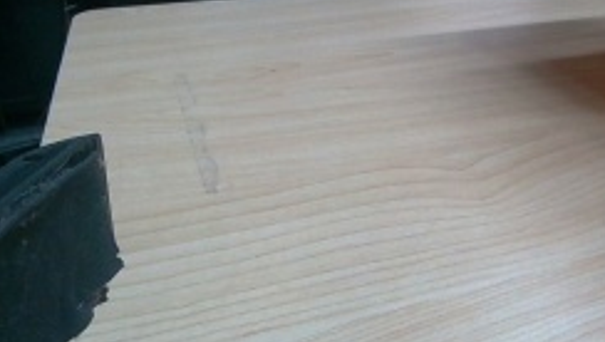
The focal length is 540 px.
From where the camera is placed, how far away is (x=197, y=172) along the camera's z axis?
0.265m

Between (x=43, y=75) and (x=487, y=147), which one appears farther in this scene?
(x=43, y=75)

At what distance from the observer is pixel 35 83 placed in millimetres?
1322

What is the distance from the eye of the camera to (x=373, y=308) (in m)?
0.189

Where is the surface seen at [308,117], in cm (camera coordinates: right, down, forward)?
(0.4, -3.1, 31.1)

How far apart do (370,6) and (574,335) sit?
0.393 m

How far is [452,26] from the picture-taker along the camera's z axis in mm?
454

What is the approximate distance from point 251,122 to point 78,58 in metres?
0.173

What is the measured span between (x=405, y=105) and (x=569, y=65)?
14.3 centimetres

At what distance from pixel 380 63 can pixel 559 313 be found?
0.236 metres

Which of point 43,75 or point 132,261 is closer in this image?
point 132,261

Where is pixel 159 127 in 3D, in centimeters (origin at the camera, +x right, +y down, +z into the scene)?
(-8.0, -2.5, 30.4)

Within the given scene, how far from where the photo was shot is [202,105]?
32.8cm

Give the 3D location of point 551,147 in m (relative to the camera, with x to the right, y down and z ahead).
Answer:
(0.131, -0.012, 0.278)

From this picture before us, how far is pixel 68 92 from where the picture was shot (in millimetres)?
344

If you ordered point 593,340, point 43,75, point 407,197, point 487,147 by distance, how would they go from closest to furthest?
point 593,340 → point 407,197 → point 487,147 → point 43,75

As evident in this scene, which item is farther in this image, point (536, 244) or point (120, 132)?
point (120, 132)

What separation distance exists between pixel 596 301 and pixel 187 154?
0.194 meters

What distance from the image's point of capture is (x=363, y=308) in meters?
0.190

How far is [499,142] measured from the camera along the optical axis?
28.4 cm

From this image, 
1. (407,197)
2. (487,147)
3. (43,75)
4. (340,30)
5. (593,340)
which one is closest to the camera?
(593,340)

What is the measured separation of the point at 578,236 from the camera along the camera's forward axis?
21.8cm

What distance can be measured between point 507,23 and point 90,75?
341 millimetres
